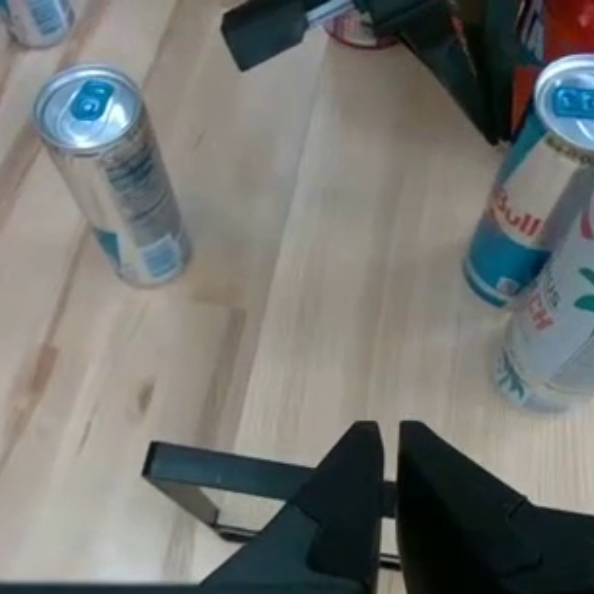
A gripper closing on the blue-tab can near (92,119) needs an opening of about 4.8 cm.
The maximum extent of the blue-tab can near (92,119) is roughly 13.3 cm.
